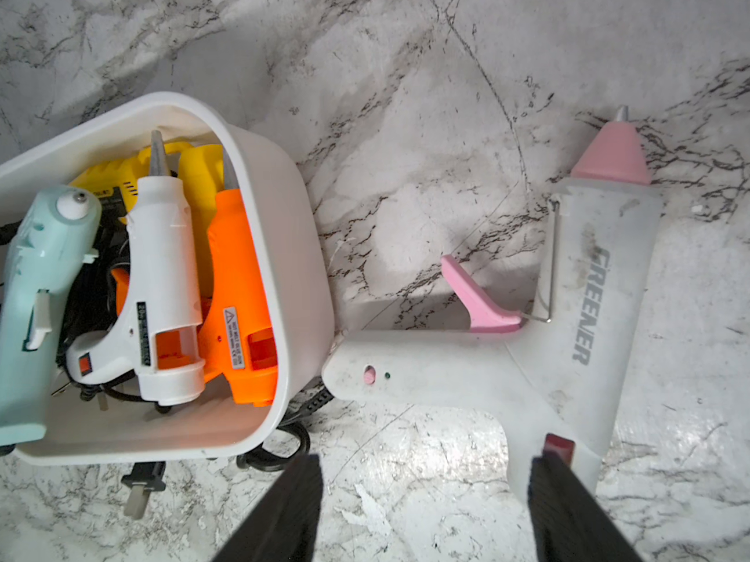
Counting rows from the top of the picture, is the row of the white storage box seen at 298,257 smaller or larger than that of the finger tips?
The row number is smaller for the white storage box seen at 298,257.
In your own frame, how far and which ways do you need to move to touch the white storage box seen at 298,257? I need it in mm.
Should be 65 millimetres to the left, 1 millimetre up and 111 millimetres forward.
